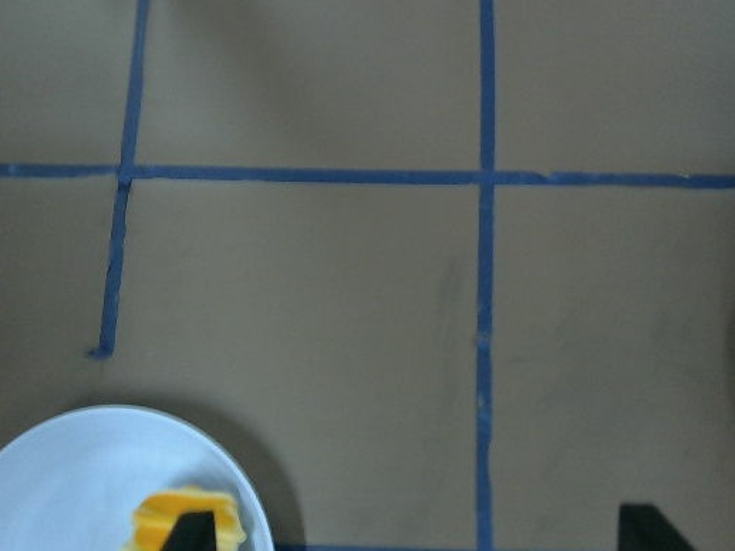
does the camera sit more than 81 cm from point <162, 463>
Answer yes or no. No
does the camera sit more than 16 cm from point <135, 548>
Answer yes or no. Yes
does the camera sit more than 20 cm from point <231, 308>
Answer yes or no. Yes
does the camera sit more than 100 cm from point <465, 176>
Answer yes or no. No
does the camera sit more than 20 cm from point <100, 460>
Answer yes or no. Yes
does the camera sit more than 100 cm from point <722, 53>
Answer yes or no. No
